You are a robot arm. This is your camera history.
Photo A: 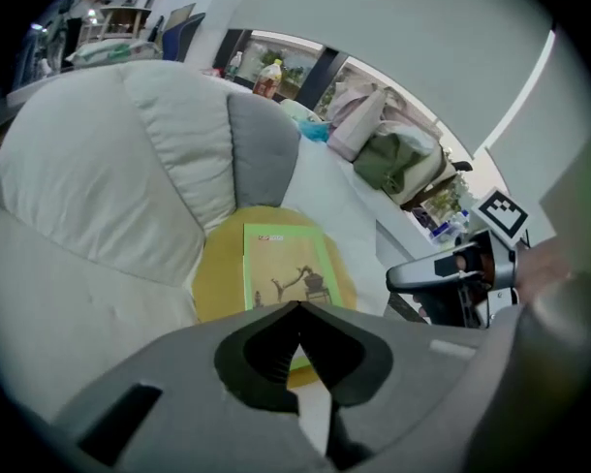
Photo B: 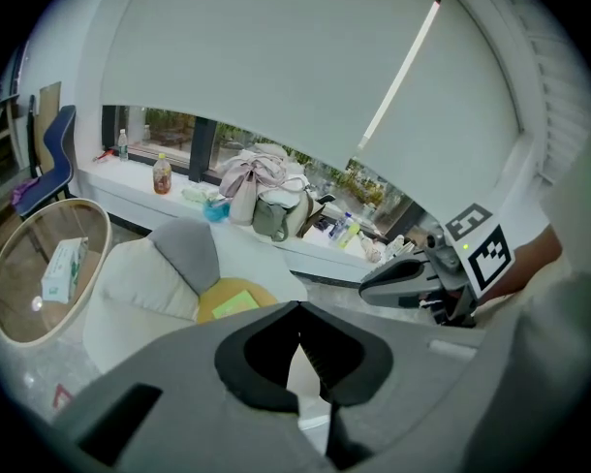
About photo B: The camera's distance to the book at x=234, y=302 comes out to 52 cm.
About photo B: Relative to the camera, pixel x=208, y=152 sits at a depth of 74 cm.
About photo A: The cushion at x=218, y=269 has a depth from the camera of 25 cm.
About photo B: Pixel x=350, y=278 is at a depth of 114 cm.
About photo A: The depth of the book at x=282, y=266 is 24 cm.
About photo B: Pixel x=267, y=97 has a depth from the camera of 51 cm.
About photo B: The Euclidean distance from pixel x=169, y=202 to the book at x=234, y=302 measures 59 cm.
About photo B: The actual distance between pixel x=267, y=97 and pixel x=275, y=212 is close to 55 cm.
